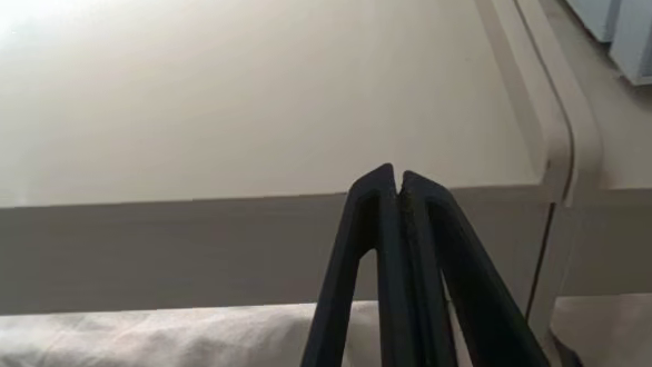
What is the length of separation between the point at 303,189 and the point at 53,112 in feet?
0.598

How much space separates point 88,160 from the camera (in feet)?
1.423

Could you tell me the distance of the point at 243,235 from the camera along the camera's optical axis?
0.419 m

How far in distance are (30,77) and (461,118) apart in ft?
0.962

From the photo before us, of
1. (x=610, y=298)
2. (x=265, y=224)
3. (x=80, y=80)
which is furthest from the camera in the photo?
(x=610, y=298)

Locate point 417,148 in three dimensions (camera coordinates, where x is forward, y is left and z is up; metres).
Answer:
(0.427, -0.053, 0.020)

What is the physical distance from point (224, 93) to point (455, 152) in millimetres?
157

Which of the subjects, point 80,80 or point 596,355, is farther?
point 596,355

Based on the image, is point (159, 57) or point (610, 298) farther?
point (610, 298)

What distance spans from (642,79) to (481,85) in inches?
3.82

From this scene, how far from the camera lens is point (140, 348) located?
0.709 meters

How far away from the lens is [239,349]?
2.262ft

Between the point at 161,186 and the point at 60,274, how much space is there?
9.0cm

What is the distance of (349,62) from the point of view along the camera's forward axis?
1.641ft

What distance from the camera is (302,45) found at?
0.521 metres

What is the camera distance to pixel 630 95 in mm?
464

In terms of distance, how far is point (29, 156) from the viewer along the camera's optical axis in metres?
0.438

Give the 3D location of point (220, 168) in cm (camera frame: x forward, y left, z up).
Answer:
(42.3, 6.1, 0.8)

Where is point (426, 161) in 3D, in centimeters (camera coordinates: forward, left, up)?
(41.9, -5.7, 1.2)

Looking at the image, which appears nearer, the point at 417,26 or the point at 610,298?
the point at 417,26

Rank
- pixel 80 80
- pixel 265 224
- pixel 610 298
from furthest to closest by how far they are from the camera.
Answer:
pixel 610 298, pixel 80 80, pixel 265 224

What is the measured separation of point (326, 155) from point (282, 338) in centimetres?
30.2

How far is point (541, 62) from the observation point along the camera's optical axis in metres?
0.450
